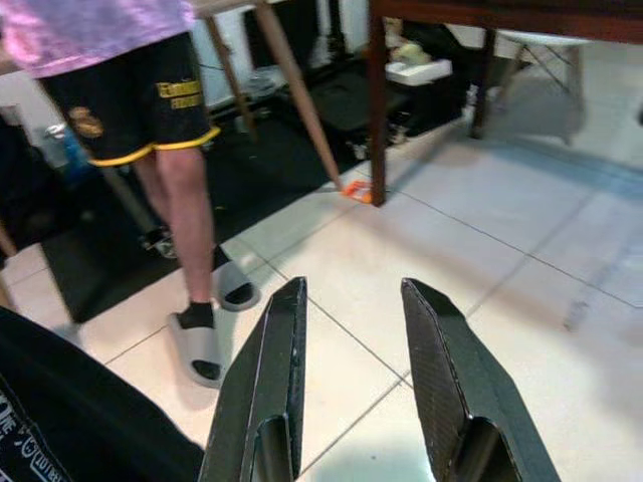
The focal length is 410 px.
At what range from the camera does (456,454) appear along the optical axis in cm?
7.2

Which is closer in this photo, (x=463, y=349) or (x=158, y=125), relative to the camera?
(x=463, y=349)

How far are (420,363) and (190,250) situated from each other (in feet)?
2.971

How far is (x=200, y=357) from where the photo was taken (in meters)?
0.960

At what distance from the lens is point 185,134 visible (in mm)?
821

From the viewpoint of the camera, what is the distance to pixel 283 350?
3.11 inches

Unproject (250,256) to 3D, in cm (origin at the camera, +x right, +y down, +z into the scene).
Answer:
(-23.4, 6.2, 135.0)

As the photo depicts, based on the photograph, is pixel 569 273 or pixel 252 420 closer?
pixel 252 420

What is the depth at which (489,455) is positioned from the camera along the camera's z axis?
71 mm

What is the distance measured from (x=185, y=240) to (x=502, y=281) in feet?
2.764

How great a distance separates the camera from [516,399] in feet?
0.238

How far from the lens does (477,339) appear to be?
0.088 m

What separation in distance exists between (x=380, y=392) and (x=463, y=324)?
91.3 centimetres

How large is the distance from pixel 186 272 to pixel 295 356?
0.951 m

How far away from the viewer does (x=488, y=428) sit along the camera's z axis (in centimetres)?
6.8

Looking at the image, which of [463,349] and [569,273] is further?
[569,273]

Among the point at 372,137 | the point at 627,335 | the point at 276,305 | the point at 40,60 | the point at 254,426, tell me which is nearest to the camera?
the point at 254,426

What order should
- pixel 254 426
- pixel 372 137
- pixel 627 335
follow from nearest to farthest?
pixel 254 426
pixel 627 335
pixel 372 137

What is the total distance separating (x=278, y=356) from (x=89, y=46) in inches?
31.68

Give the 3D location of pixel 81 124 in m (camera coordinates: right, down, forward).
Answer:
(-0.457, -0.217, 0.774)

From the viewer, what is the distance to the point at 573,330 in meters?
0.978

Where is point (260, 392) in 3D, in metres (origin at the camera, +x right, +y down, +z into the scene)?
(-0.011, 0.027, 0.072)
